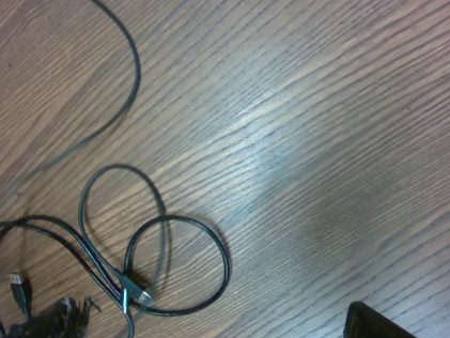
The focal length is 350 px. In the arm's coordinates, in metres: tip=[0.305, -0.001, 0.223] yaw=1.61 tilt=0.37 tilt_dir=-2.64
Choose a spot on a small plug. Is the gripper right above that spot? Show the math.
Small plug: at (21, 289)
Where the gripper would land: (263, 204)
Error right in the image: about -0.263 m
Error up in the image: about -0.102 m
Image right, in the arm's axes = (cos(yaw), sin(yaw)) = (cos(1.61), sin(1.61)) = (-0.039, 0.999)
Image up, in the arm's axes = (-sin(yaw), cos(yaw)) = (-0.999, -0.039)
Move = error right * image right + error up * image up = -0.263 * (-0.039, 0.999) + (-0.102) * (-0.999, -0.039) = (0.112, -0.259) m
Goal = tip + move = (0.305, -0.001) + (0.112, -0.259) = (0.417, -0.260) m
Distance to move = sqrt(0.112^2 + (-0.259)^2) = 0.282 m
Lined up (within 0.02 m)? 0.282 >= 0.02, so no
